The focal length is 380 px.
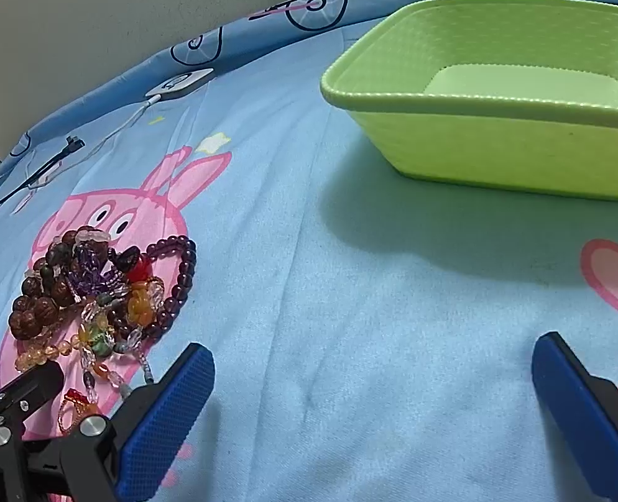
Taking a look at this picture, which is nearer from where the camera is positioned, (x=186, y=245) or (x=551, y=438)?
(x=551, y=438)

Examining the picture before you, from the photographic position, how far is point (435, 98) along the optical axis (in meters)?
0.11

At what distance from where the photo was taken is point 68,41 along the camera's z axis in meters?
0.43

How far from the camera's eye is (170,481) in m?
0.11

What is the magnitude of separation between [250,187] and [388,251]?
10.0 cm

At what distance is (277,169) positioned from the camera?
0.716 ft

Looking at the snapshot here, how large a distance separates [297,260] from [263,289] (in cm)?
1.9

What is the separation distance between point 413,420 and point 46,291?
209mm

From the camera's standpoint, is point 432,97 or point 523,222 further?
point 523,222

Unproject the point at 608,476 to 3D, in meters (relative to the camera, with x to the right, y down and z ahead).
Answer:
(0.059, 0.049, 0.051)

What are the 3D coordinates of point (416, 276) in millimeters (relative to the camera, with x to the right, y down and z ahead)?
(39, 10, 137)

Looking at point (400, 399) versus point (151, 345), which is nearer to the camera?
point (400, 399)

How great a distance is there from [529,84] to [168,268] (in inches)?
9.53

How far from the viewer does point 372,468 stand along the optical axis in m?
0.10

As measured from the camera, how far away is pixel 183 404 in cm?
9.9

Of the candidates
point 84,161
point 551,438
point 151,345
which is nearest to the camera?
point 551,438

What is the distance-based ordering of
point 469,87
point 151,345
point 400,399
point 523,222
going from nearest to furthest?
point 400,399 < point 523,222 < point 151,345 < point 469,87

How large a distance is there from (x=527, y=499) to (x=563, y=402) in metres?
0.03

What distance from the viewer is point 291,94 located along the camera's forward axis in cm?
29.4

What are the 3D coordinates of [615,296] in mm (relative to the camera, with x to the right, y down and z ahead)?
(104, 17, 100)

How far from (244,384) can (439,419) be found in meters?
0.07

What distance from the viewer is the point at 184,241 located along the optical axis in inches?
7.71

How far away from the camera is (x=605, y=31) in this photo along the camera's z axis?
163 mm
